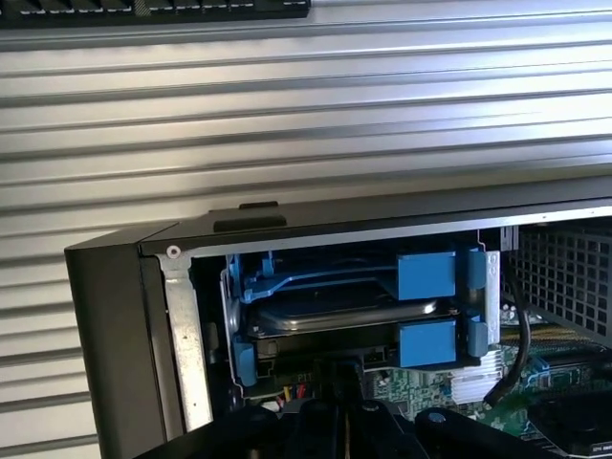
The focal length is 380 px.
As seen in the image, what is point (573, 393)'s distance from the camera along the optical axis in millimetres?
337

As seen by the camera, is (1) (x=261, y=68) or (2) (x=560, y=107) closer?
(1) (x=261, y=68)

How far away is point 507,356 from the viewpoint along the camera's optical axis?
0.332 metres

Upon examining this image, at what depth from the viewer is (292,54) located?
302mm

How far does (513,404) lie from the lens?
0.337 meters

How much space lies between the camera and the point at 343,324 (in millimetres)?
172

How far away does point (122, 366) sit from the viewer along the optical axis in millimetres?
145

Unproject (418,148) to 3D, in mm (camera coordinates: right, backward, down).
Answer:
(97, -323, -73)

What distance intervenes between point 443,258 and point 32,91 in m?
0.319

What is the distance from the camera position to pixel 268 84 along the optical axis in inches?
11.94

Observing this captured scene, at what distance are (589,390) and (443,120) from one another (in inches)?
11.02

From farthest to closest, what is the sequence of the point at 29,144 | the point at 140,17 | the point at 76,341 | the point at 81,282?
1. the point at 76,341
2. the point at 29,144
3. the point at 140,17
4. the point at 81,282

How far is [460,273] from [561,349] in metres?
0.244

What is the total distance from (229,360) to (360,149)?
214mm

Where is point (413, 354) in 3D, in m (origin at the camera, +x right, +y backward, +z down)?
(0.050, -0.171, 0.055)

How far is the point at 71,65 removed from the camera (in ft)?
0.937

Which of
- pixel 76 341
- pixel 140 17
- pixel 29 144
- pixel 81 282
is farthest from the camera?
pixel 76 341

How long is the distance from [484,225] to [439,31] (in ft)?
0.769

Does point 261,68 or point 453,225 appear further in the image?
point 261,68

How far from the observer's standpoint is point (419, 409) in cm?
32.9

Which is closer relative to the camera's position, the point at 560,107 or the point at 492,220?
the point at 492,220

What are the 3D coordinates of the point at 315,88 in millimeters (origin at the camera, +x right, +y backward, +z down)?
(8, -308, -119)

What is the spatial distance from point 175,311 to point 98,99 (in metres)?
0.228
